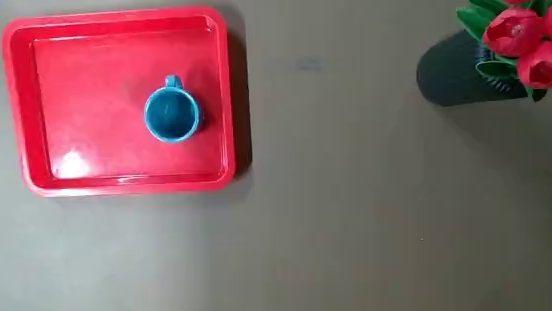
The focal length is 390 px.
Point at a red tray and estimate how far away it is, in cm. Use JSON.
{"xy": [82, 72], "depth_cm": 59.0}
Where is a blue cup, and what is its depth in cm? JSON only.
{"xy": [171, 112], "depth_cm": 58.4}
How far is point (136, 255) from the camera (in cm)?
63.8
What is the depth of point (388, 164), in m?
0.599
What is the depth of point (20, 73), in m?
0.571
